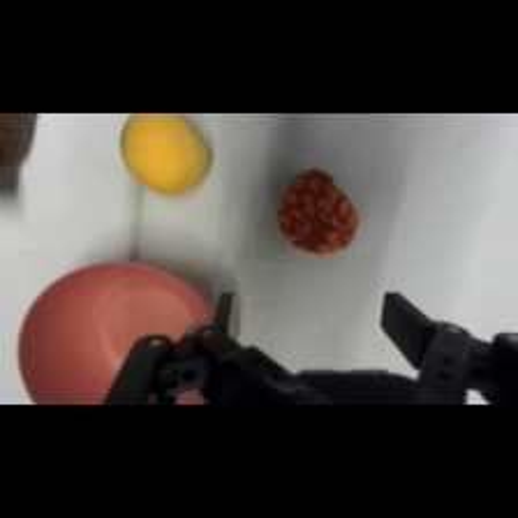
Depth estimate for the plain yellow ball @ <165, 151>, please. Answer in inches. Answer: around 8.0in
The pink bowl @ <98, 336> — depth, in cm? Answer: around 28.1cm
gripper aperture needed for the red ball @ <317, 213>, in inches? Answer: around 2.3in
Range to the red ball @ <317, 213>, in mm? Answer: around 222mm
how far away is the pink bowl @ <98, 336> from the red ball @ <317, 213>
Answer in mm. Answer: around 244mm
